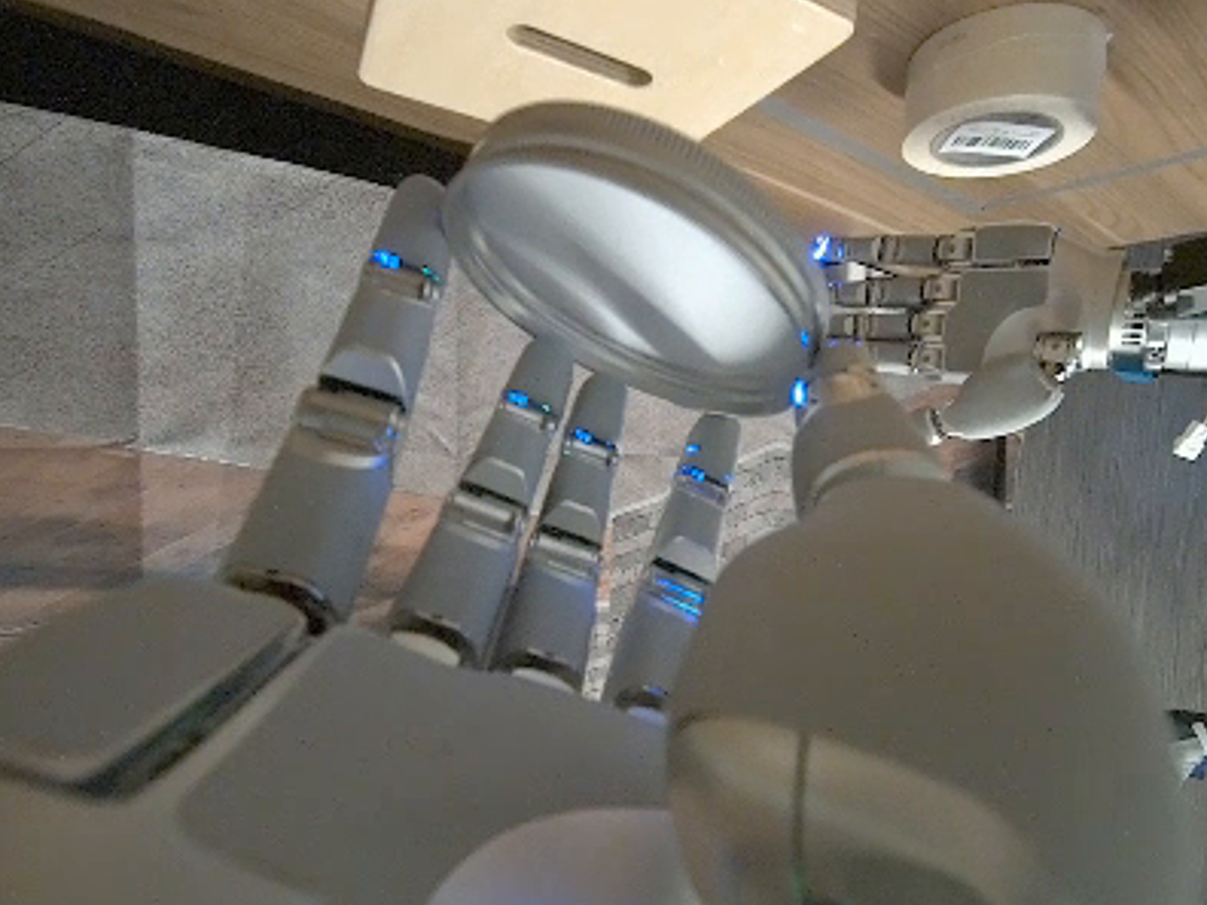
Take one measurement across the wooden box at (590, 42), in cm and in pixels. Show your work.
True size: about 17.8 cm
Edge pixels: (364, 42), (842, 42)
Size in the image = 842 - 364 = 478 px
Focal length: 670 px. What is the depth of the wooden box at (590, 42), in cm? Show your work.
Distance = focal length * true size / size in the image = 670 * 17.8 / 478 = 24.9 cm
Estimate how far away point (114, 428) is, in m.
0.449
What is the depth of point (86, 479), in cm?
44.4
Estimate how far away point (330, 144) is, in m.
0.546
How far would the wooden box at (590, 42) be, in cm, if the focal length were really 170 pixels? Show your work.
Distance = focal length * true size / size in the image = 170 * 17.8 / 478 = 6.3 cm
